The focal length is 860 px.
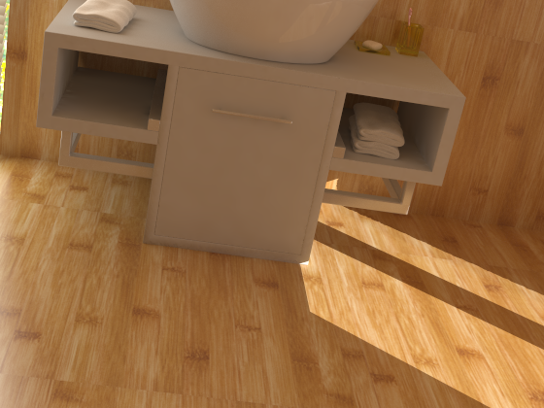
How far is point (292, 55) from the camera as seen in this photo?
2.32 m

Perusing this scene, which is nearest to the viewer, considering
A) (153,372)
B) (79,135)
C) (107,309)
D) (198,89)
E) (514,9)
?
(153,372)

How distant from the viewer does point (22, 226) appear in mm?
2417

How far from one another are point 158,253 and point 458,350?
849mm

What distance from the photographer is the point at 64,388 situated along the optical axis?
182 centimetres

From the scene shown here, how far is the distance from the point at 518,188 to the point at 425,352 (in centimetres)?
103

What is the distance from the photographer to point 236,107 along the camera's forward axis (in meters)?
2.31

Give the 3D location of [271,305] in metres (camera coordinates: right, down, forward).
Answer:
(0.00, 0.27, 2.28)

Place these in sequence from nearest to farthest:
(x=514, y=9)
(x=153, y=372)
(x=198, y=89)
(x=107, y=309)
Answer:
(x=153, y=372)
(x=107, y=309)
(x=198, y=89)
(x=514, y=9)

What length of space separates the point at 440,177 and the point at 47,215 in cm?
114

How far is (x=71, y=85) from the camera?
2.54m

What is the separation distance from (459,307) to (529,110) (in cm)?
82

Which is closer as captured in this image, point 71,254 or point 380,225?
point 71,254

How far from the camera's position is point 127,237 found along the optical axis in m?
2.48

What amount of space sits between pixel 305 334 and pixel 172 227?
52 centimetres

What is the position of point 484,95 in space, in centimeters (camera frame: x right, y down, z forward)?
(71, -36, 287)

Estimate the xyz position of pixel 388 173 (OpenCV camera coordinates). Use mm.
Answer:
(325, -86, 2422)

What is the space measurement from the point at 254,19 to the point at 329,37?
0.22 m

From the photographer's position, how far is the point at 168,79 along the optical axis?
2.26 m

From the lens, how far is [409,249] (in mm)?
2757

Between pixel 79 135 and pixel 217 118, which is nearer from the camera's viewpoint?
pixel 217 118

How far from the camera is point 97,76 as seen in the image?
2679 mm

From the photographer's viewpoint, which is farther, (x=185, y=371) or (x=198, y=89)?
(x=198, y=89)
